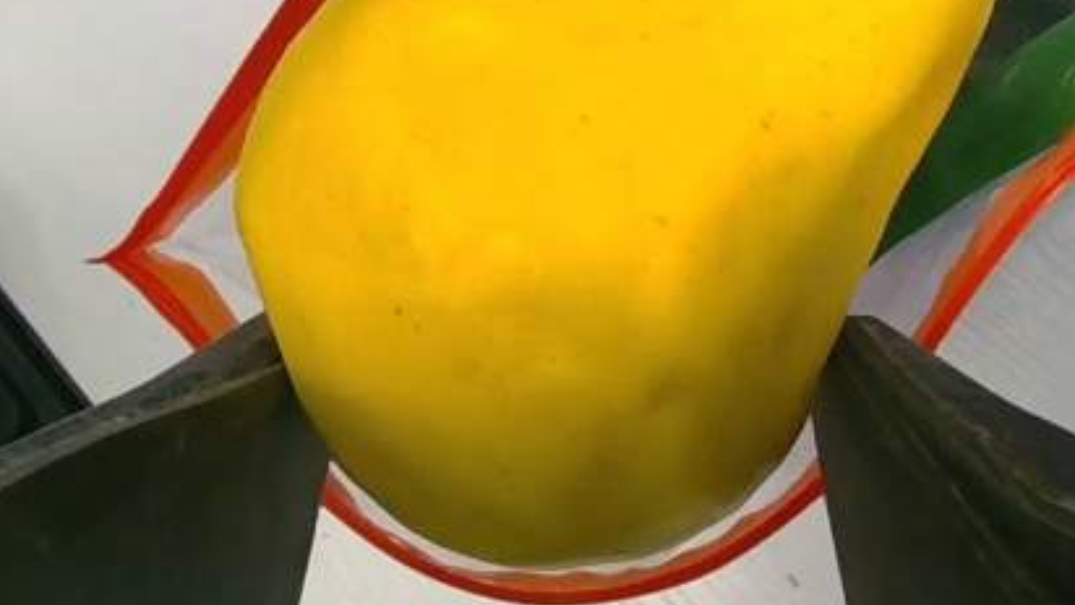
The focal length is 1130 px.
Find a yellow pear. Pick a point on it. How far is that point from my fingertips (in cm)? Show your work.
Where the fingertips would meet: pixel (570, 323), depth ≈ 14.9 cm
Yellow pear: pixel (585, 139), depth ≈ 10.8 cm
Forward = object depth - fingertip depth = 10.8 - 14.9 = -4.1 cm
Right of the fingertips ≈ 0.2 cm
Down from the fingertips ≈ -2.3 cm
Distance = sqrt(forward^2 + right^2 + down^2) = sqrt((-4.1)^2 + 0.2^2 + (-2.3)^2) = 4.7 cm
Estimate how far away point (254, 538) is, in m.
0.114
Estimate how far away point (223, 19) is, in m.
0.426
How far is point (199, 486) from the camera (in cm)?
9.8
